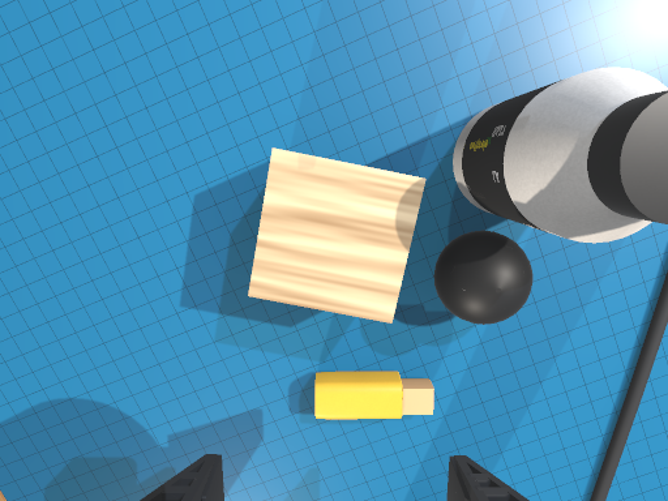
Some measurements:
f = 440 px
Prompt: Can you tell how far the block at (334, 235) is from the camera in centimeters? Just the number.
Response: 15.3

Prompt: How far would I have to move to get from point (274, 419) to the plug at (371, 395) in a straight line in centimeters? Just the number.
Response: 5.6

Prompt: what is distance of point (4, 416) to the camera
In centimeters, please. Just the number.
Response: 22.6

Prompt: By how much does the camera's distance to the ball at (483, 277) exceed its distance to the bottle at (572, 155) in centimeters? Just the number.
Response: 5.6

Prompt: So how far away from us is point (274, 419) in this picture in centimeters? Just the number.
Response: 22.5

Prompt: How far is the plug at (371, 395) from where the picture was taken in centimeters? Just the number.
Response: 20.2

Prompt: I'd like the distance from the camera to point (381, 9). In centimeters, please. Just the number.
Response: 18.7

